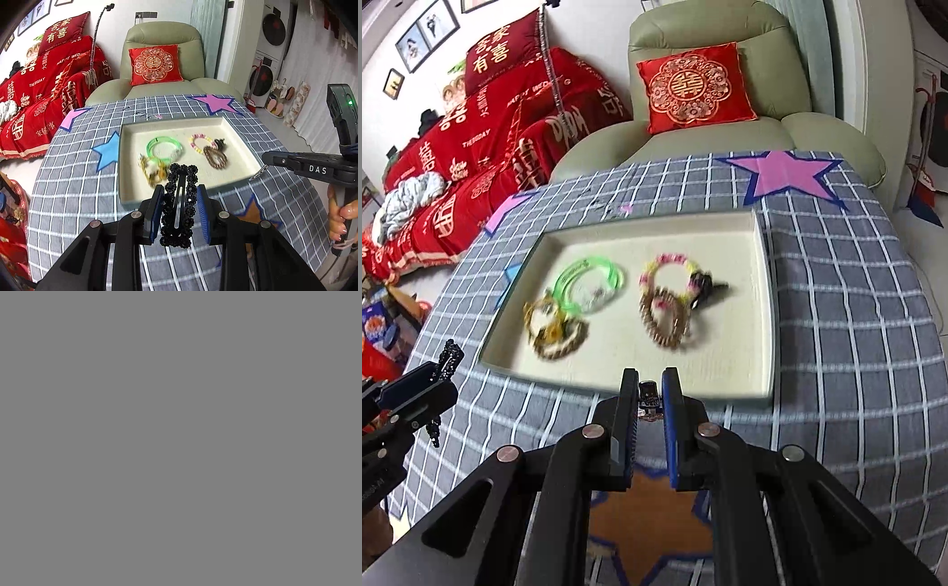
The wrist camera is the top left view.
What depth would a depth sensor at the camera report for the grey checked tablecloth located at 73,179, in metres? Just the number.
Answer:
0.235
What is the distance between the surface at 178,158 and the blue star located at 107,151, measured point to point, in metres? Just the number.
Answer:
0.172
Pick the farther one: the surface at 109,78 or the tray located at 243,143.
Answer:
surface at 109,78
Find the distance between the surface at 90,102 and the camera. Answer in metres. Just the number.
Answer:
0.623
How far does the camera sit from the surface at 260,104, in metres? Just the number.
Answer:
1.821
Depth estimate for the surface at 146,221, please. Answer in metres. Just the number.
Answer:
0.070
